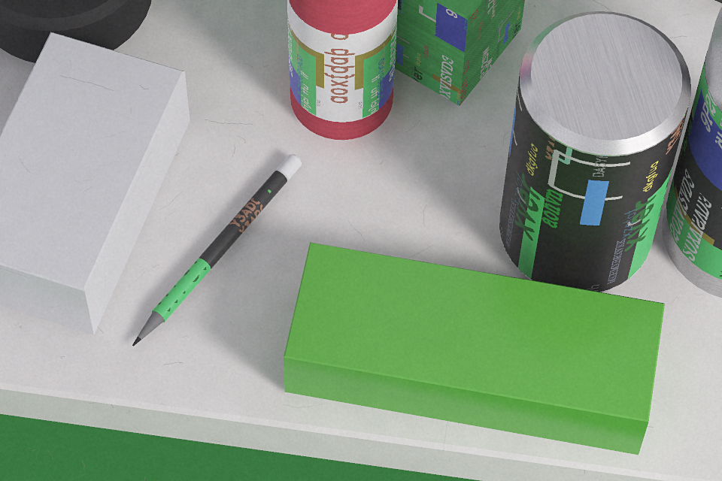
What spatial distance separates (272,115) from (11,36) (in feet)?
0.39

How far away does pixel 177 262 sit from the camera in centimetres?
93.0

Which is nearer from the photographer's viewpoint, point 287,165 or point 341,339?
point 341,339

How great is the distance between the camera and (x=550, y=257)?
898 millimetres

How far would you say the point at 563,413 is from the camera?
2.847 ft

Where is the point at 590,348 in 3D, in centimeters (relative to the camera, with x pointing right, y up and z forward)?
(9.2, -4.3, 87.5)

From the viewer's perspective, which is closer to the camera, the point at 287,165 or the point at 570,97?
the point at 570,97

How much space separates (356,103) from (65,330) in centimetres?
15.7

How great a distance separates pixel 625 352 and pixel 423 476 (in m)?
0.98

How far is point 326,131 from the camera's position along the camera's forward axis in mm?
956

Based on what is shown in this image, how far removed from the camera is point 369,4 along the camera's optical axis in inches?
34.53

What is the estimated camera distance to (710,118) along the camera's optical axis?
835mm

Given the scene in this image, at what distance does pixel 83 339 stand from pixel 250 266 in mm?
77

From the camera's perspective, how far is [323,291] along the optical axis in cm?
88.6

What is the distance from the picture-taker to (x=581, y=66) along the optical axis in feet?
2.74

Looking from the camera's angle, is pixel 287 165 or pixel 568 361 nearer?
pixel 568 361

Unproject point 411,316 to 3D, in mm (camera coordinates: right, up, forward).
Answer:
(21, -31, 881)
